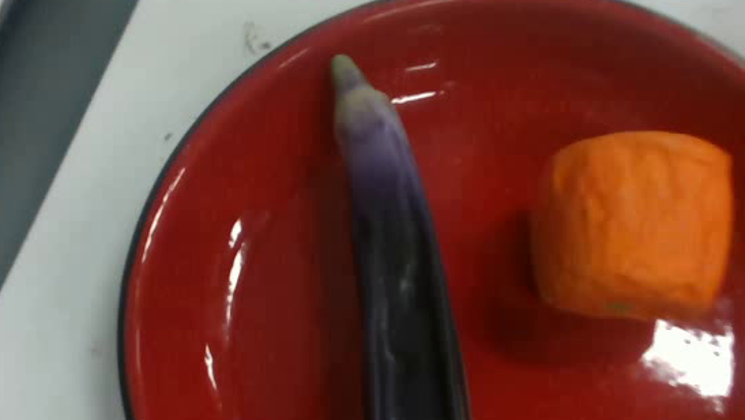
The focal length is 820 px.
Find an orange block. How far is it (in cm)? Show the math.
Location: (635, 225)
Edges: (631, 131), (631, 319)
Apparent size = 319 - 131 = 188 px
Physical size ≈ 5.7 cm
Distance = focal length × physical size / apparent size = 820 × 5.7 / 188 = 24.9 cm
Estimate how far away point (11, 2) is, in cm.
38.1
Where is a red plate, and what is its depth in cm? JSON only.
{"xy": [243, 267], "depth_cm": 31.1}
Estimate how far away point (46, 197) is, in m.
0.34
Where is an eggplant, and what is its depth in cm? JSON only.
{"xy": [407, 323], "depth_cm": 25.8}
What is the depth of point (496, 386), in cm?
28.8
